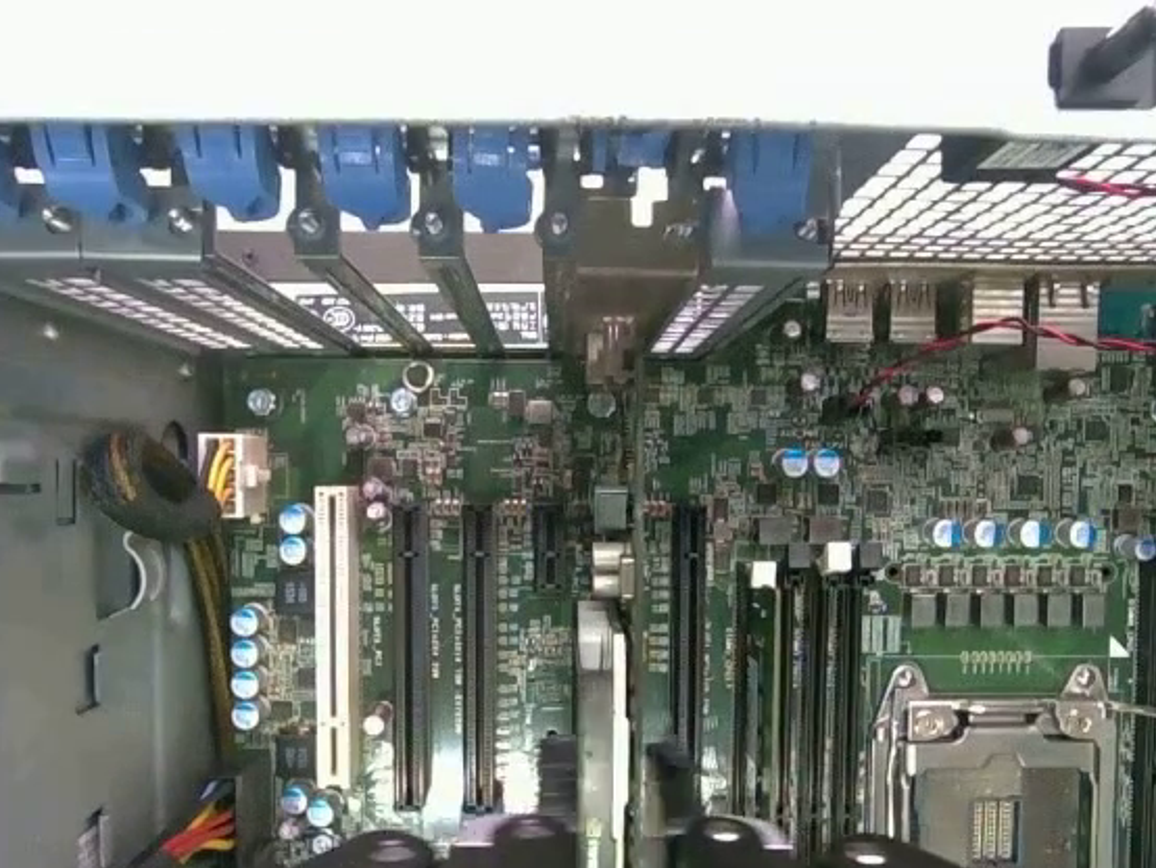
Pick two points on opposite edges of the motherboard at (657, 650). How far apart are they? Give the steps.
True size ≈ 27.2 cm
Endpoints: (238, 700), (1137, 593)
Size in pixels = √((1137 - 238)² + (700 - 593)²) = 905 px
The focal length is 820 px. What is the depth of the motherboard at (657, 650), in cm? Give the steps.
Distance from the camera = focal length · true size / size in pixels = 820 · 27.2 / 905 = 24.6 cm
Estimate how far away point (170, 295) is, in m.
0.161
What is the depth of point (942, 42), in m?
0.093
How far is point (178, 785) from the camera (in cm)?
22.3
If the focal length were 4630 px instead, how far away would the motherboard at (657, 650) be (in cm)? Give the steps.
Distance from the camera = focal length · true size / size in pixels = 4630 · 27.2 / 905 = 139.2 cm
